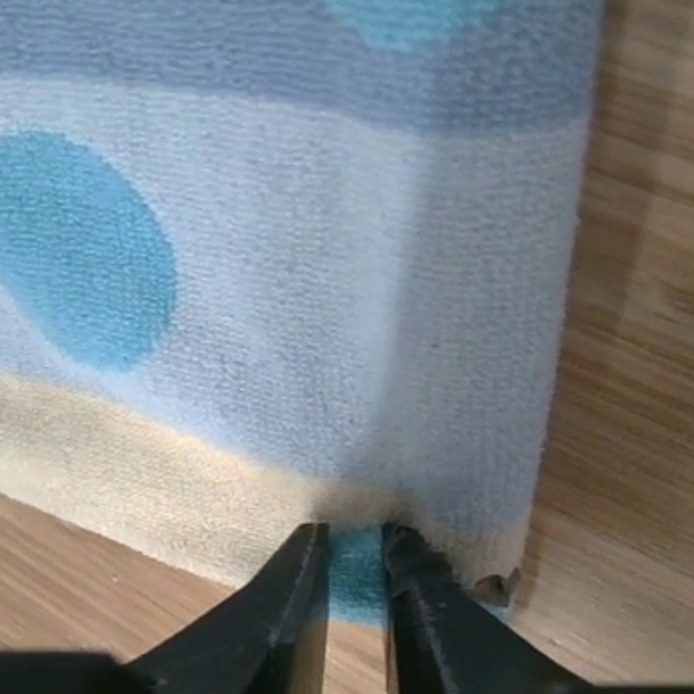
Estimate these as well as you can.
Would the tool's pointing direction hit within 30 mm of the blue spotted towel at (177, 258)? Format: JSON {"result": false}
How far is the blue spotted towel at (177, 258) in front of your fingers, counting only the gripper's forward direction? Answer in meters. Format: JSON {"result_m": 0.033}
